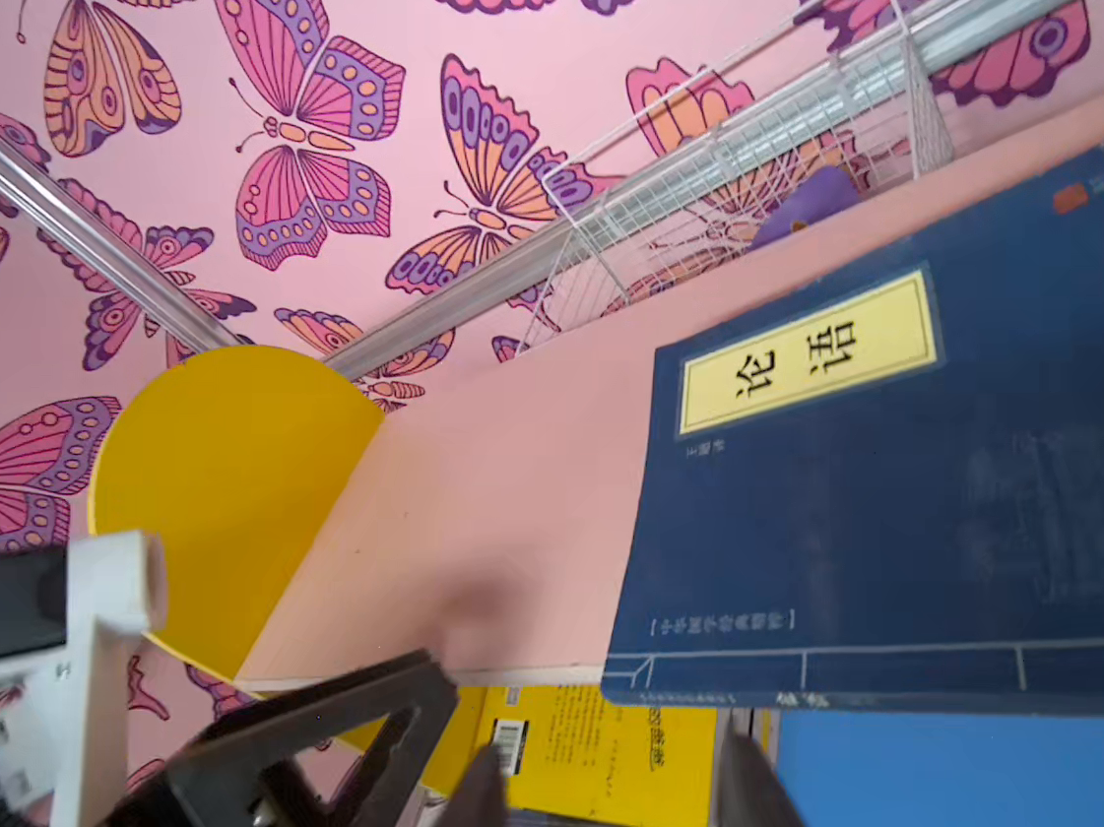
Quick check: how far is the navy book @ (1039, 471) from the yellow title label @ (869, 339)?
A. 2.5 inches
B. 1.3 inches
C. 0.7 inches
A.

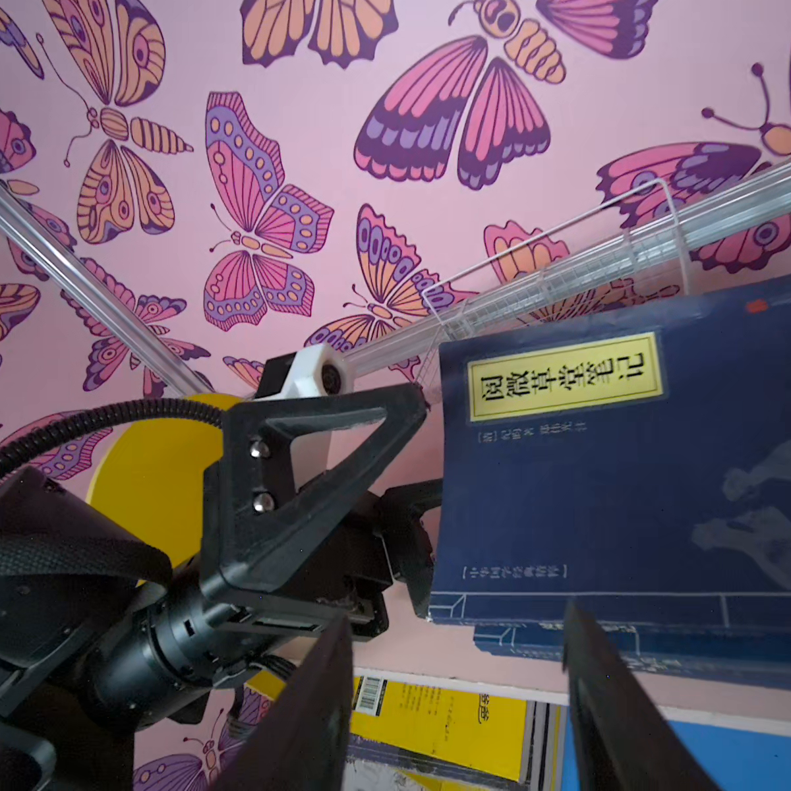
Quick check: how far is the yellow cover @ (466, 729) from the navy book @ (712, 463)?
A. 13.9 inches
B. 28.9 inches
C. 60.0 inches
A.

